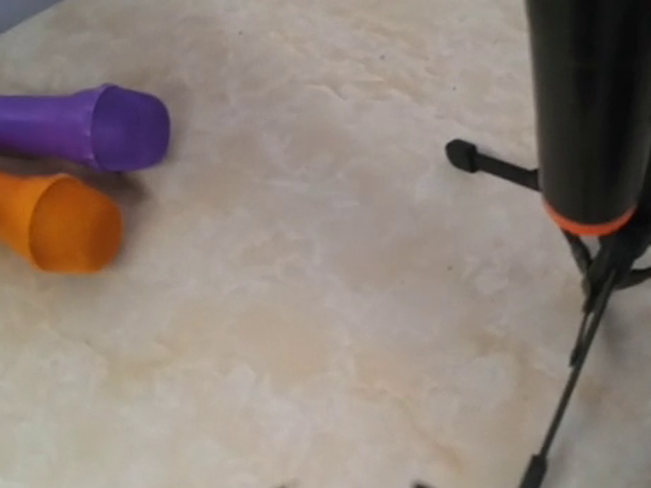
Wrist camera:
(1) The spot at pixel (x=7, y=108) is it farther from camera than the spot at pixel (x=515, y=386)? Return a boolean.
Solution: true
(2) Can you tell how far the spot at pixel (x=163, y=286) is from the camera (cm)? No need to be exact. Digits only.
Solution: 36
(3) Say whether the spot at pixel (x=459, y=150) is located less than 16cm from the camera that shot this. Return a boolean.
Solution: false
